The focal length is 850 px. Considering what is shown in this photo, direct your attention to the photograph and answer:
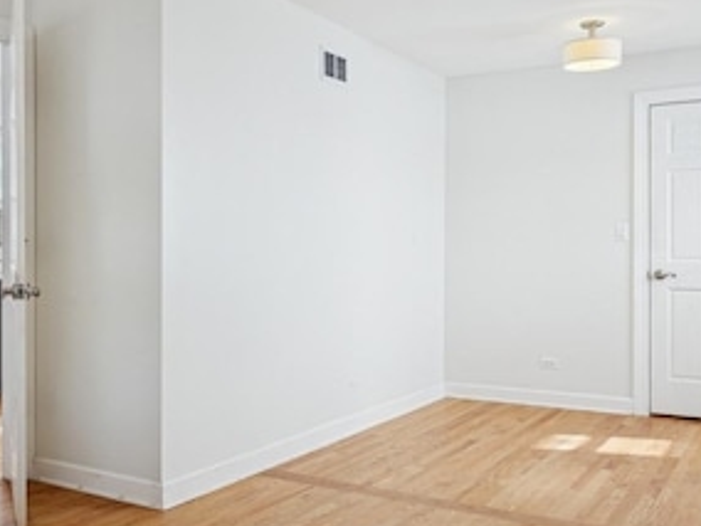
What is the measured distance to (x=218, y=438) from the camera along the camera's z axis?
410 cm

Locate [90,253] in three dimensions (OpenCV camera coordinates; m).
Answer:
(-1.24, -0.05, 3.90)

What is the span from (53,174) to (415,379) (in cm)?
341

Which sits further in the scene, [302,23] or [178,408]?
[302,23]

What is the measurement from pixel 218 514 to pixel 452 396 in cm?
361

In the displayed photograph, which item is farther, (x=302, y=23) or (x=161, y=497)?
(x=302, y=23)

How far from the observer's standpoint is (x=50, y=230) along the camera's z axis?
4011mm

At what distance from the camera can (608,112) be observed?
657 centimetres

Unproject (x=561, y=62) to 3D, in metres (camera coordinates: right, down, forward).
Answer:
(1.48, -1.45, 6.60)

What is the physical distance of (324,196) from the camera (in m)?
5.13

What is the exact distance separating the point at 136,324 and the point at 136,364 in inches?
7.2

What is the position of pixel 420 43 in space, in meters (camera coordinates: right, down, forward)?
(0.44, -1.47, 5.88)

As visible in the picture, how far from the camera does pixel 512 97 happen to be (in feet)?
22.5

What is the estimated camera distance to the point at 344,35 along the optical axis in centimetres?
539

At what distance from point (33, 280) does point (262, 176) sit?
4.32 feet

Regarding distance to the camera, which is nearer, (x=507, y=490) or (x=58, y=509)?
(x=58, y=509)

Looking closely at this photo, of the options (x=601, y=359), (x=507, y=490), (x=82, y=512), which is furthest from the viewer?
(x=601, y=359)

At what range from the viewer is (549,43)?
19.7ft

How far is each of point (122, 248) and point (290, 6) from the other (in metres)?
1.80

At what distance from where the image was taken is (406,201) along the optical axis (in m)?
6.33

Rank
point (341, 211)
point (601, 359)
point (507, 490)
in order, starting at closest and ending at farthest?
point (507, 490) < point (341, 211) < point (601, 359)

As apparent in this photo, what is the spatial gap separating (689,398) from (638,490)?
7.18ft

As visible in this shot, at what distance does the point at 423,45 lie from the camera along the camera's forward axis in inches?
234
